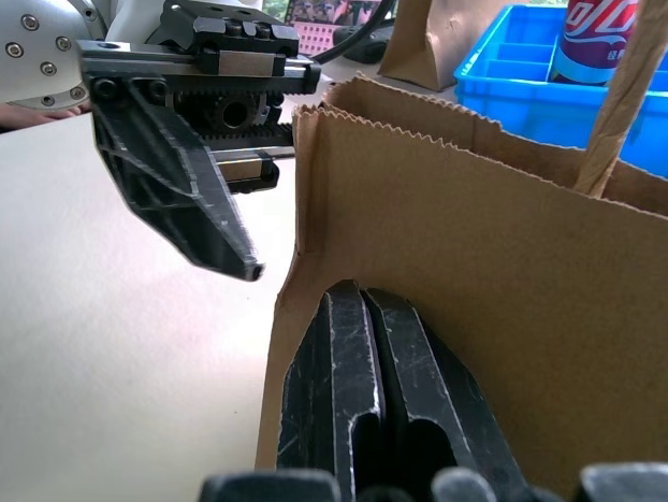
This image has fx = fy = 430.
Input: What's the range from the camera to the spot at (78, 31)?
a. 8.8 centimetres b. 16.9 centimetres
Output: b
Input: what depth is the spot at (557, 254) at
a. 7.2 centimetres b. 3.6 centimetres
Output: a
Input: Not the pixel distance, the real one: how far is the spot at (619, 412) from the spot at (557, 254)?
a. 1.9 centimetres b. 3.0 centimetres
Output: b
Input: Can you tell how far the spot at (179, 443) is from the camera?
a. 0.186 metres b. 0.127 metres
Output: a
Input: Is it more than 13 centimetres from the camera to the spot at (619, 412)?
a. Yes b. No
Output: b
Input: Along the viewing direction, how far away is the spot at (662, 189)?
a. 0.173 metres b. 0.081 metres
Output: b
